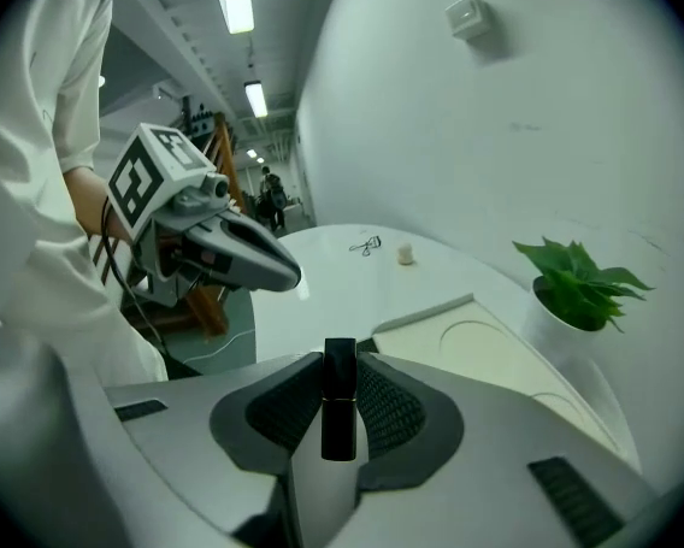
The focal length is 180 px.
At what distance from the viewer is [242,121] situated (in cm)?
253.6

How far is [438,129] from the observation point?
1.240ft

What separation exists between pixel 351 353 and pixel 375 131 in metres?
0.877

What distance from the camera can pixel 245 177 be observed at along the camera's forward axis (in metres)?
3.675

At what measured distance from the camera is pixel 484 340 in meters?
0.153

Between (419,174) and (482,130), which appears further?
(419,174)

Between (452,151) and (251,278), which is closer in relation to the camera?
(251,278)

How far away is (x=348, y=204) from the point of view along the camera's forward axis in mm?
1266

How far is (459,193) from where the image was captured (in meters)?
0.401

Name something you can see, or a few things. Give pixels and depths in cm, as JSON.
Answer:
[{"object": "black makeup tube", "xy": [338, 426], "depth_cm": 10.3}, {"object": "box", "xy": [489, 347], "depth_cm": 14.5}]

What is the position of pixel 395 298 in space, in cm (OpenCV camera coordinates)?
(10.3, 4.7, 34.3)

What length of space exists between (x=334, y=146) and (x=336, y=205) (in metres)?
0.509

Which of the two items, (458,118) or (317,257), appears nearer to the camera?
(458,118)

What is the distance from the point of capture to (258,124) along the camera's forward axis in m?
2.817

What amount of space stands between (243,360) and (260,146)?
4371 mm

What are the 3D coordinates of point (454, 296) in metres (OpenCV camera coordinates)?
(0.212, 0.044, 0.313)

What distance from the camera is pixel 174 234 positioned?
10.4 cm

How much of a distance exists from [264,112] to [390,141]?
2916mm
